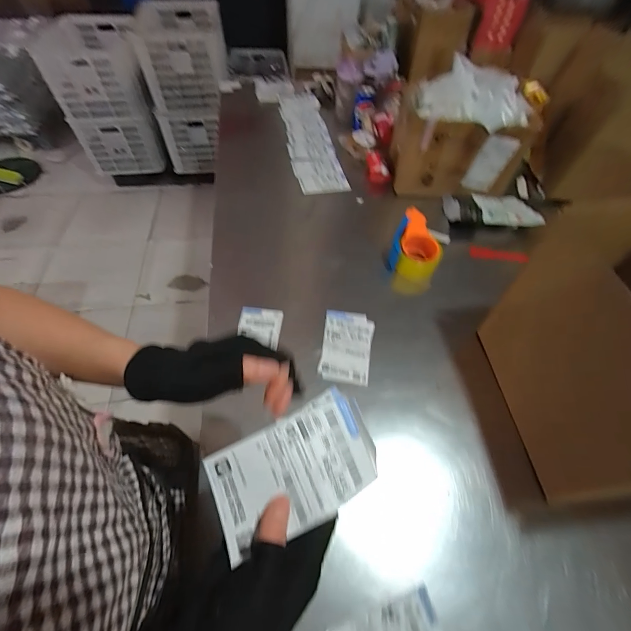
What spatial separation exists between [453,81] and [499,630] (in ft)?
3.066

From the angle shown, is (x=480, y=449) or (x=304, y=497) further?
(x=480, y=449)

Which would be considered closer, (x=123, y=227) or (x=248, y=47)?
(x=123, y=227)

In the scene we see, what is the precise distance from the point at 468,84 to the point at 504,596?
89.4cm

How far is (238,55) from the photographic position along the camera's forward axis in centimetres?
218.3

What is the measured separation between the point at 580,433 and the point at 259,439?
17.15 inches

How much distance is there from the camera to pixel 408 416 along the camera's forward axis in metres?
0.527

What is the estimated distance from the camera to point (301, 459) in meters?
0.257

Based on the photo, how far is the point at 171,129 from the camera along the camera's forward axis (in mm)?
1717

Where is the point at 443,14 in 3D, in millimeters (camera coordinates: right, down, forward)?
(327, -768, 818)

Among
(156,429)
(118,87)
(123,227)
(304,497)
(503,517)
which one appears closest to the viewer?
(304,497)

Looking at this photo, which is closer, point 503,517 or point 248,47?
point 503,517

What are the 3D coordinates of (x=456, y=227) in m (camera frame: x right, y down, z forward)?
(0.345, -0.217, 0.788)

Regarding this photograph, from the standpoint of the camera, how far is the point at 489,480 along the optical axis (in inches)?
18.47

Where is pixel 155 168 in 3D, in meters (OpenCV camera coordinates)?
(-0.928, -0.851, 1.859)

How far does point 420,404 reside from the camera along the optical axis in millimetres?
527

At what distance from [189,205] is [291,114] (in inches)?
42.29

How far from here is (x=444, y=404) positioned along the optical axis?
1.700 ft

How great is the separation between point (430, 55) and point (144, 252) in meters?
1.620

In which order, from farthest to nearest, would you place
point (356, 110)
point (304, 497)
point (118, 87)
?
point (118, 87), point (356, 110), point (304, 497)

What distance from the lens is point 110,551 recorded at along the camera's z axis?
216mm

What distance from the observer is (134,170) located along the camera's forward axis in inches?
72.91

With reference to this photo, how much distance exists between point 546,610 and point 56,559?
520mm
